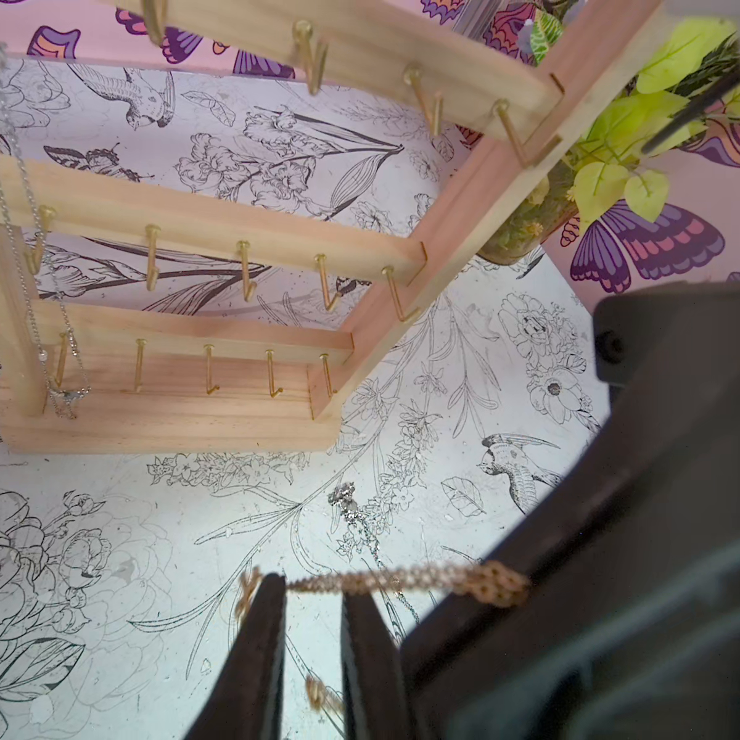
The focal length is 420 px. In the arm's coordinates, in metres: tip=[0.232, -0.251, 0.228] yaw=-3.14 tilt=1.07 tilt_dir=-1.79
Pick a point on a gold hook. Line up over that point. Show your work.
Gold hook: at (412, 75)
Where the gripper would land: (317, 597)
Error right in the image ≈ 0.017 m
Error up in the image ≈ 0.146 m
Image right, in the arm's axes = (cos(yaw), sin(yaw)) = (cos(-3.14), sin(-3.14)) = (-1.000, -0.002)
Image up, in the arm's axes = (-sin(yaw), cos(yaw)) = (0.002, -1.000)
Move = error right · image right + error up · image up = 0.017 · (-1.000, -0.002) + 0.146 · (0.002, -1.000) = (-0.017, -0.146) m
Goal = tip + move = (0.232, -0.251) + (-0.017, -0.146) = (0.215, -0.397) m
Length of the move = √((-0.017)² + (-0.146)²) = 0.147 m
Lined up before moving (within 0.02 m)? 0.147 ≥ 0.02, so no
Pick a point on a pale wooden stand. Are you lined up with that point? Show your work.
Pale wooden stand: at (169, 417)
Where the gripper would land: (317, 597)
Error right in the image ≈ -0.038 m
Error up in the image ≈ 0.123 m
Image right, in the arm's axes = (cos(yaw), sin(yaw)) = (cos(-3.14), sin(-3.14)) = (-1.000, -0.002)
Image up, in the arm's axes = (-sin(yaw), cos(yaw)) = (0.002, -1.000)
Move = error right · image right + error up · image up = -0.038 · (-1.000, -0.002) + 0.123 · (0.002, -1.000) = (0.038, -0.123) m
Goal = tip + move = (0.232, -0.251) + (0.038, -0.123) = (0.270, -0.374) m
Length of the move = √(0.038² + (-0.123)²) = 0.129 m
Lined up (within 0.02 m)? 0.129 ≥ 0.02, so no
